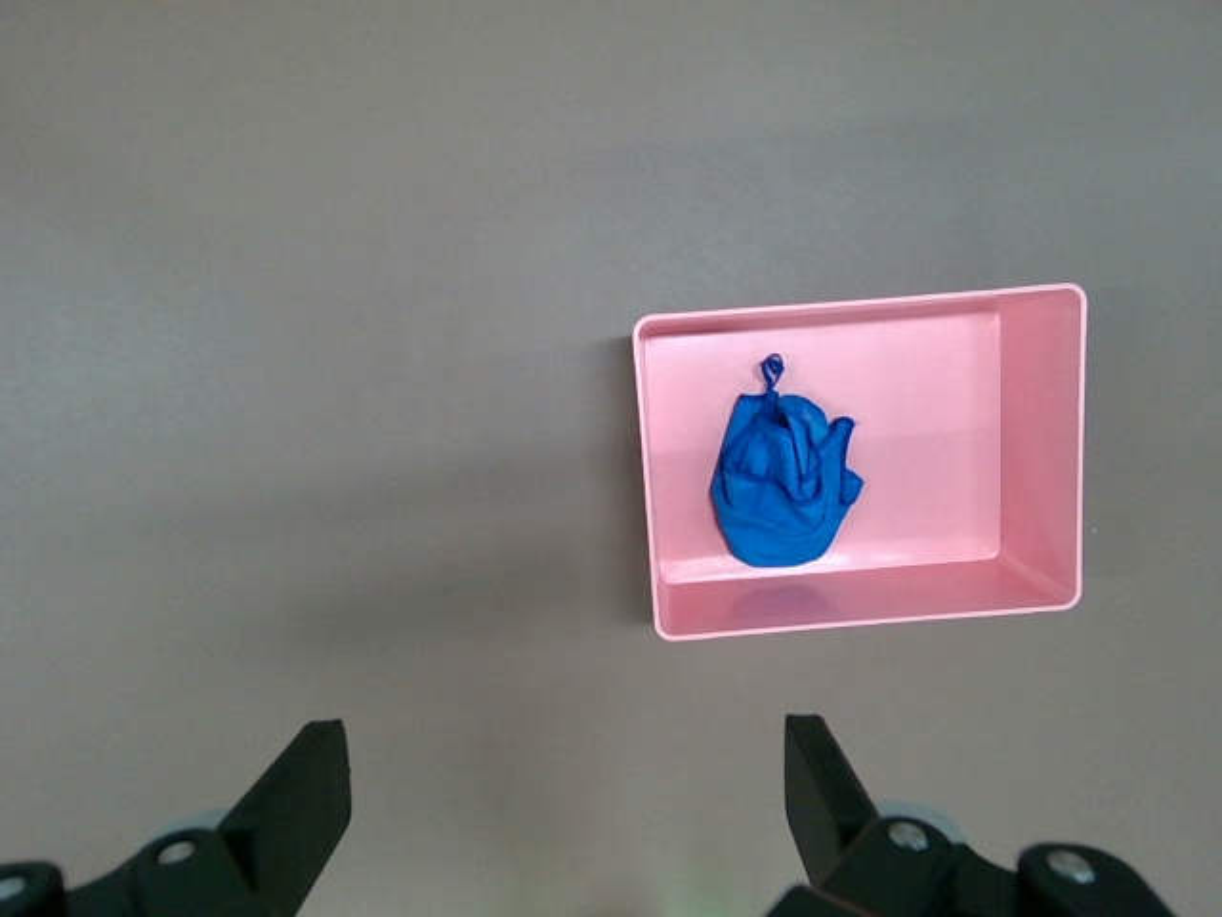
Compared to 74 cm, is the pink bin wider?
no

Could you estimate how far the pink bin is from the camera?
Somewhere near 61.8 cm.

